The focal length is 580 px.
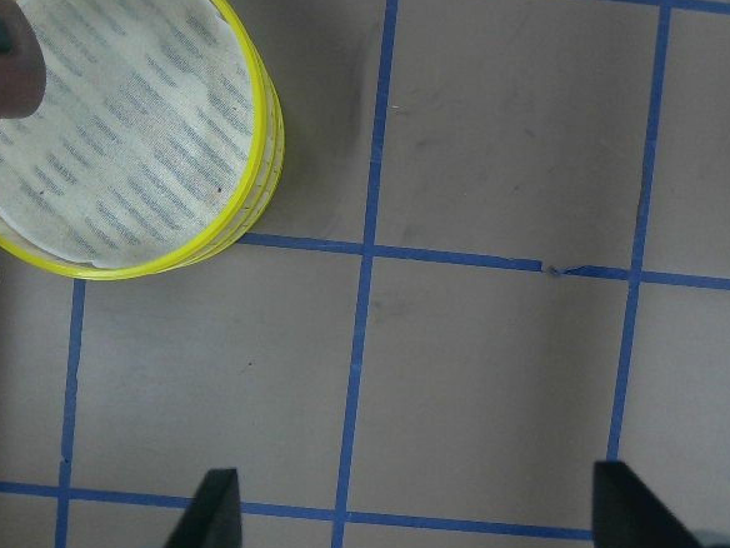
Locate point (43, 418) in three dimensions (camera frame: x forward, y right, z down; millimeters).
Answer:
(508, -280, 126)

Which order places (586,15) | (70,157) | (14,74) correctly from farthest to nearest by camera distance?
1. (586,15)
2. (70,157)
3. (14,74)

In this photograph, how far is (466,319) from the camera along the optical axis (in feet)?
1.66

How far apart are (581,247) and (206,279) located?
1.069ft

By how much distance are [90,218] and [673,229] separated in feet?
1.54

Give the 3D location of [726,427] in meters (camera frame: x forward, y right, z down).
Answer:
(0.515, 0.325, 0.138)

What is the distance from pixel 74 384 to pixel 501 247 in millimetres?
390

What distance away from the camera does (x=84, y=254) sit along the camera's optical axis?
0.41m

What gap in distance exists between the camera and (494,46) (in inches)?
19.13

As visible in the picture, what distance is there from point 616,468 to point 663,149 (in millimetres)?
430

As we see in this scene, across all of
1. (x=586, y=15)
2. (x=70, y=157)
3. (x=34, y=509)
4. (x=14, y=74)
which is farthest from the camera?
(x=34, y=509)

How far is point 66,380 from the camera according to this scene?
0.51 m

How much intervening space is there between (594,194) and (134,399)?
0.44 meters

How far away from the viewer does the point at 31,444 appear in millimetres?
510

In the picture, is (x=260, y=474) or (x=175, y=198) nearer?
(x=175, y=198)

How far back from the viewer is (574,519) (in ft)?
1.71

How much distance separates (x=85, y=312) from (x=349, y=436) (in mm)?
252

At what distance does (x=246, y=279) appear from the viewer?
0.50m

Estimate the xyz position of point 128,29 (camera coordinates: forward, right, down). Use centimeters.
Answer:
(39.9, -16.5, -17.0)

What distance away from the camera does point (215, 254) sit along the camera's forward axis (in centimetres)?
49.9

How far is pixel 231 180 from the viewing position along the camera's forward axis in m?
0.41

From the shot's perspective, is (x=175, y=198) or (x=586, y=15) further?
(x=586, y=15)

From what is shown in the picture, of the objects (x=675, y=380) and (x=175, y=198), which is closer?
(x=175, y=198)
